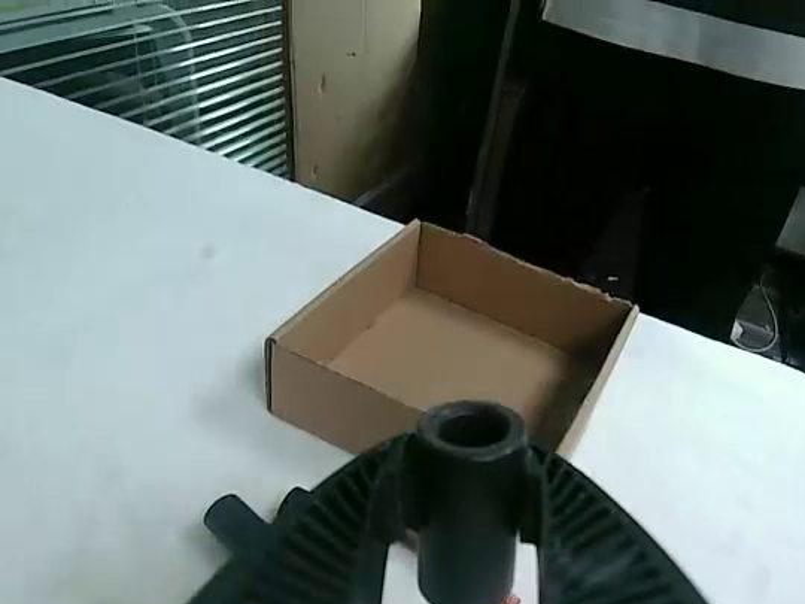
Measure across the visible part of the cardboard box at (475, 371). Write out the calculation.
True span: about 15.1 cm
Opposite edges: (312, 302), (586, 418)
Span in the image = sqrt((586 - 312)^2 + (418 - 302)^2) = 298 px
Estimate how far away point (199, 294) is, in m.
0.415
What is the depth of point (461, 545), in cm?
12.9
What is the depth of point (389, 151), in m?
1.457
